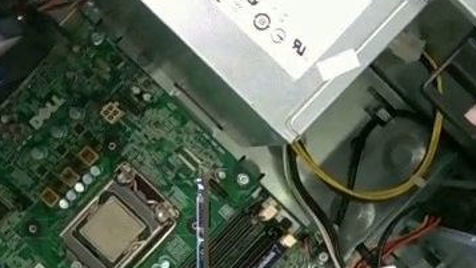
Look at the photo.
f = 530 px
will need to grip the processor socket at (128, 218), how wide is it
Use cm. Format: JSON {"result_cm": 6.7}
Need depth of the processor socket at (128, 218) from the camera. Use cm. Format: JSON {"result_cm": 33.8}
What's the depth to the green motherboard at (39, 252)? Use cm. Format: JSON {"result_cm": 34.5}
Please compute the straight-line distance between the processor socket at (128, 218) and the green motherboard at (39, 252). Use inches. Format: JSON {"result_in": 2.5}
